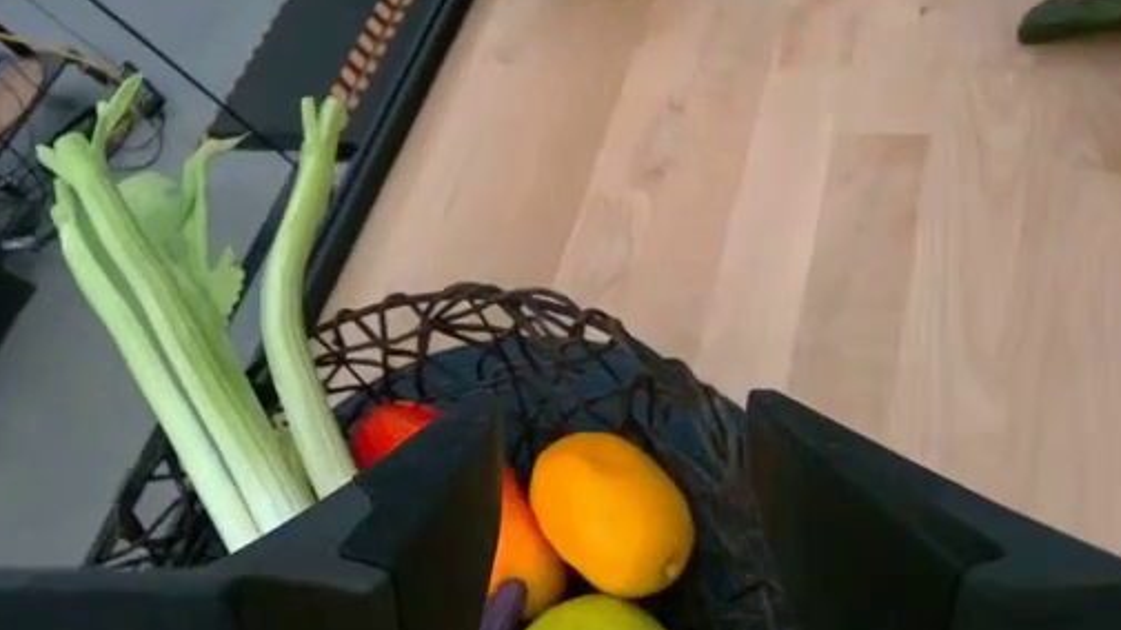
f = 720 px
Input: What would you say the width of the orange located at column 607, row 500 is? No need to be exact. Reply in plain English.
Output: Close to 7 cm.
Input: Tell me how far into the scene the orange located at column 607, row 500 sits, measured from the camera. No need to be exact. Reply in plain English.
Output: 28 cm or so.
